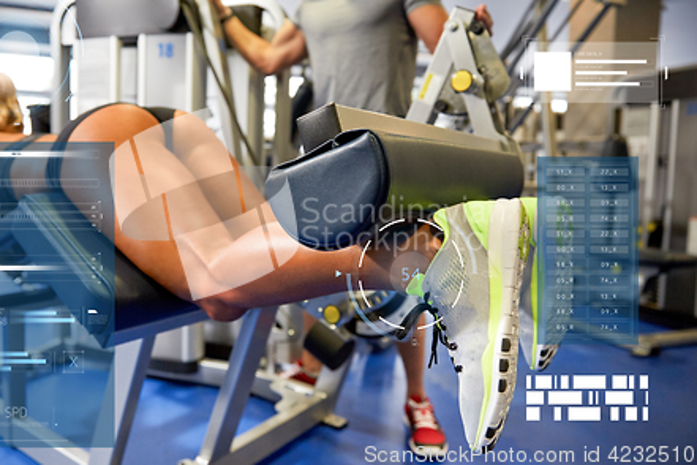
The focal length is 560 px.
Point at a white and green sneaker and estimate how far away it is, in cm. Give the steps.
Location: (479, 307)
Endpoints: (479, 203), (482, 449)
Apparent span = √((482 - 479)² + (449 - 203)²) = 246 px
True span ≈ 27.8 cm
Distance = focal length × true span / apparent span = 560 × 27.8 / 246 = 63.3 cm
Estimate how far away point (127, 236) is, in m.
0.831
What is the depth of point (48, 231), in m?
0.830
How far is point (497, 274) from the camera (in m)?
0.635
